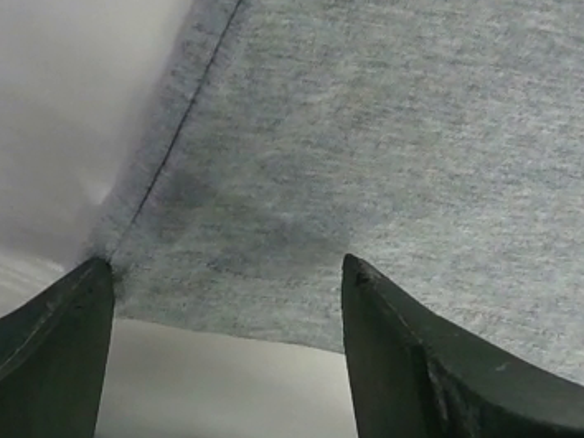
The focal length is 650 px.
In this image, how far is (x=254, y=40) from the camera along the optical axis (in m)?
0.124

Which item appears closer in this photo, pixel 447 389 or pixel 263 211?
pixel 447 389

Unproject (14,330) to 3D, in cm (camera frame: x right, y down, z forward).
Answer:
(-4.3, 1.7, 9.6)

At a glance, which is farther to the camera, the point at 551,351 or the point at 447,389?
the point at 551,351

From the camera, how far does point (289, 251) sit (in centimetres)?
16.0

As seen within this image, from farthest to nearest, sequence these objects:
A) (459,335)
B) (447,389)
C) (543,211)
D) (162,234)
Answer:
(543,211) > (162,234) > (459,335) > (447,389)

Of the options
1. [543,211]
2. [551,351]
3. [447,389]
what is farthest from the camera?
[551,351]

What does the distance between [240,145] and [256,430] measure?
104 mm

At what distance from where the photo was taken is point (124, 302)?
15.9 centimetres

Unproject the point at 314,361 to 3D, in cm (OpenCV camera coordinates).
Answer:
(0.6, 4.1, 18.7)

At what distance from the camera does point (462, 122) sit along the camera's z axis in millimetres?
148

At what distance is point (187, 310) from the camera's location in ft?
0.542

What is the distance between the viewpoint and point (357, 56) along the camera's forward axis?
0.132 metres

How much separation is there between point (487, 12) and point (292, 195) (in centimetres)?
5.6

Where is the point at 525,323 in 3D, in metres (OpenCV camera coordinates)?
(0.067, 0.030, 0.196)

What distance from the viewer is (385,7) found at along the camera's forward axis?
12.7cm

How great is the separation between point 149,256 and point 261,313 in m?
0.036

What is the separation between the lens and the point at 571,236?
0.583 ft

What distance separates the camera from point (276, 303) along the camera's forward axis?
6.70 inches

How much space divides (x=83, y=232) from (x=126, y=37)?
0.048m

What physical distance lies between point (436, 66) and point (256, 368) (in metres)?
0.097

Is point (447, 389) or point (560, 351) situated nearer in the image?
point (447, 389)
